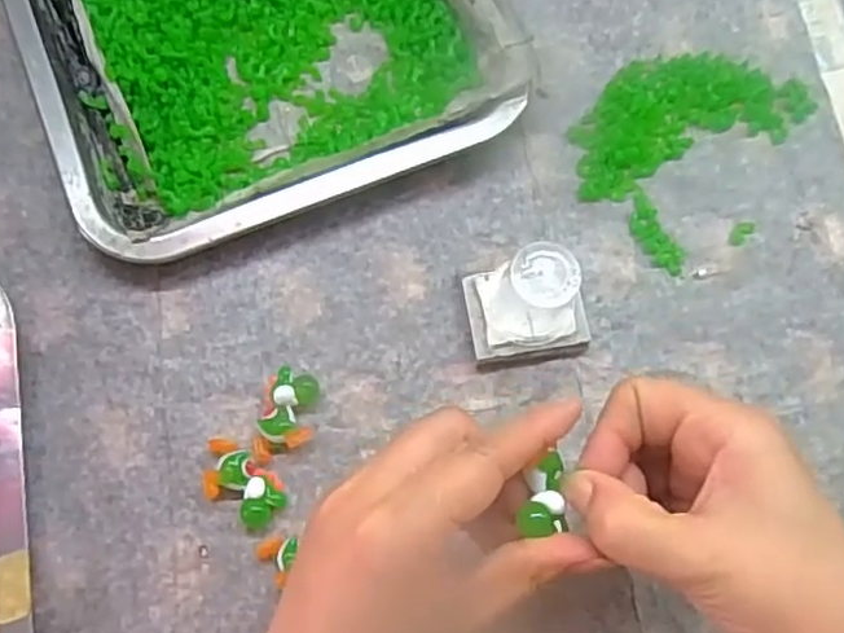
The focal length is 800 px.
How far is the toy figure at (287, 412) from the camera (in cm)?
33.3
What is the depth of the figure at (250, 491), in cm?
32.6
